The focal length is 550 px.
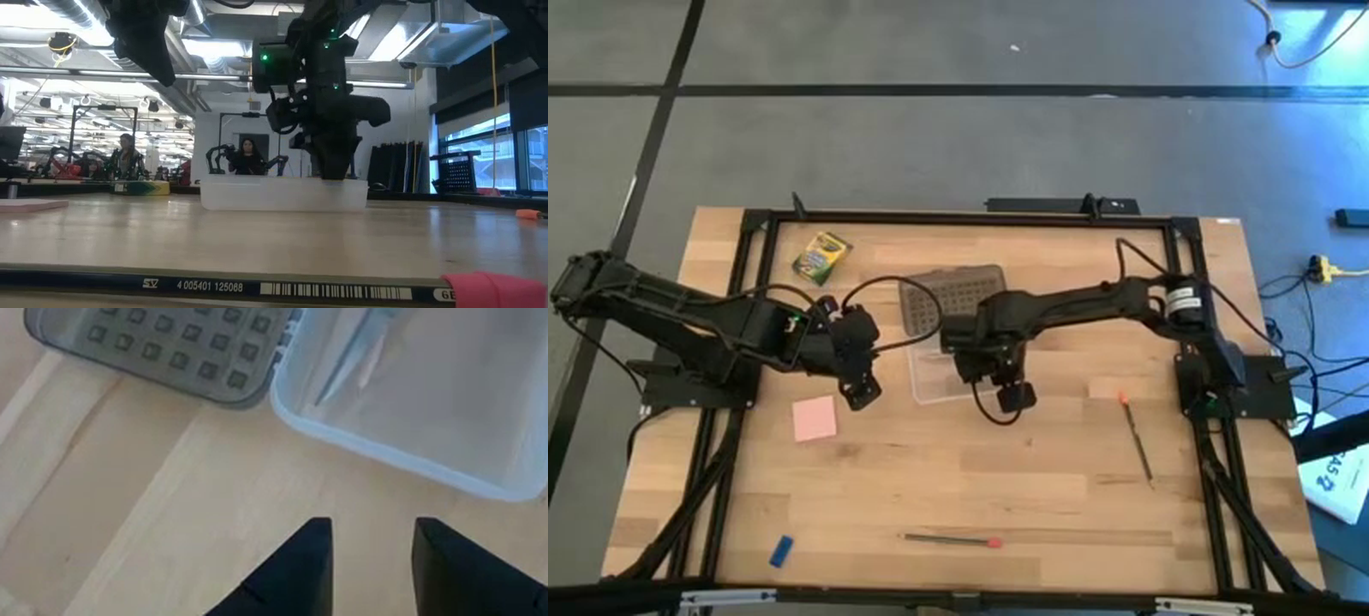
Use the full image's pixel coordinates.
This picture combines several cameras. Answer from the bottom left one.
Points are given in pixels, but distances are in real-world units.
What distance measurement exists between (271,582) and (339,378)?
228 mm

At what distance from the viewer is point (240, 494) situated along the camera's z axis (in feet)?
0.940

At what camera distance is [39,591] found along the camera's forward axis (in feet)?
0.945

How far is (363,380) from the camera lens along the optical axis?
292mm

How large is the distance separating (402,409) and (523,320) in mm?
84

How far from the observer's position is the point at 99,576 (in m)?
0.286

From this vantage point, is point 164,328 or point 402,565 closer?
point 402,565

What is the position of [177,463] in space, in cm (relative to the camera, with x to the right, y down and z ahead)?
(-5.0, 0.1, 29.5)

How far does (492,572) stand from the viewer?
7.8cm

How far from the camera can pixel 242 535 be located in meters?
0.282

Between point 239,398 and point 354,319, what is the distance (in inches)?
3.04

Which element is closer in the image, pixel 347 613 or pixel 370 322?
pixel 347 613

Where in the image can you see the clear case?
(545, 416)

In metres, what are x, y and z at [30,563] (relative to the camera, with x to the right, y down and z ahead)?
(-0.124, 0.052, 0.292)

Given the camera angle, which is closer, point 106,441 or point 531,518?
point 531,518

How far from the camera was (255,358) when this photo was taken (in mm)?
299

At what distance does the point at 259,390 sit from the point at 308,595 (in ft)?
0.752

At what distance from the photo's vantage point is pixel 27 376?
31.7 centimetres
